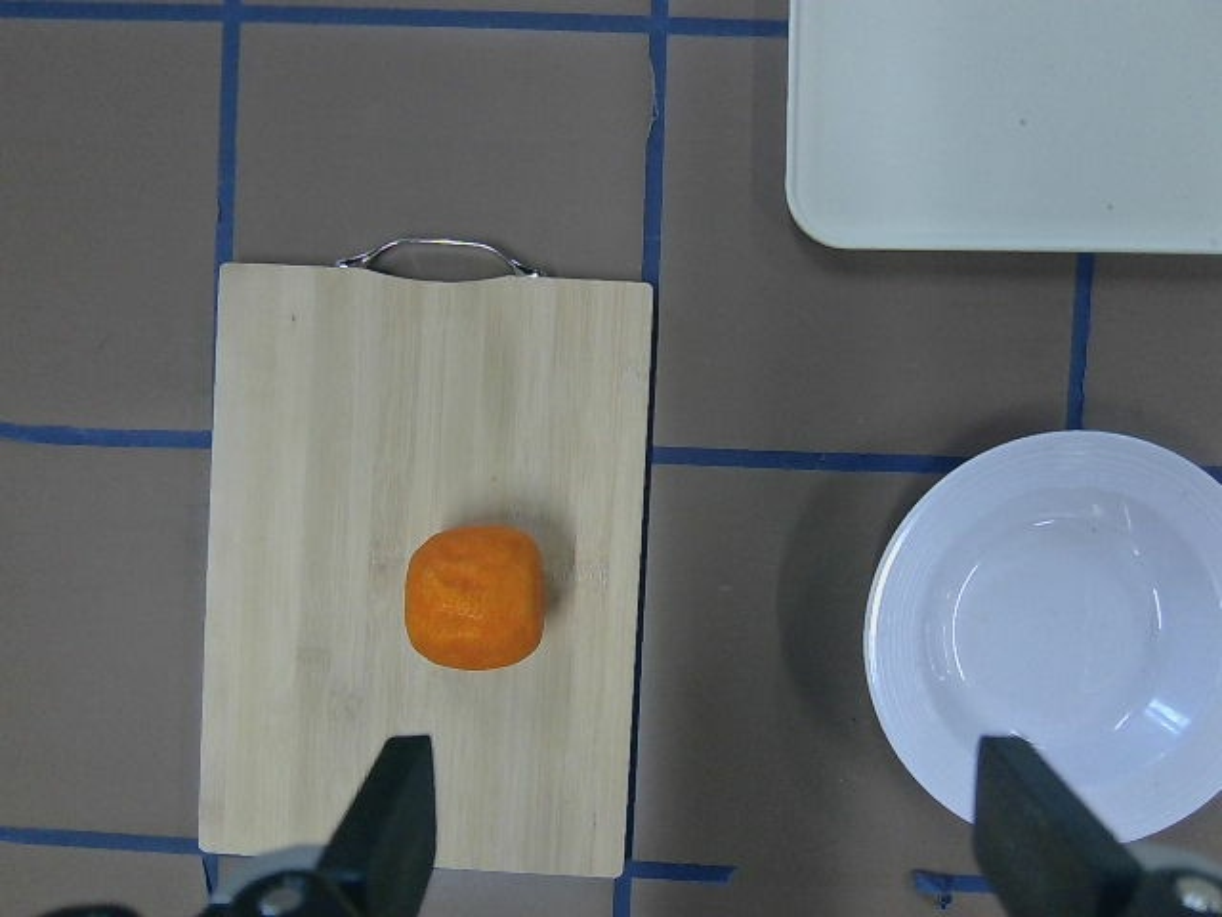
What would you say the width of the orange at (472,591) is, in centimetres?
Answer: 6.9cm
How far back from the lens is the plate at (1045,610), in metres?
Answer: 0.496m
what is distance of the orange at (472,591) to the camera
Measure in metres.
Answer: 0.436m
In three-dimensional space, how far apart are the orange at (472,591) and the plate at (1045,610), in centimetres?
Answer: 31.8cm
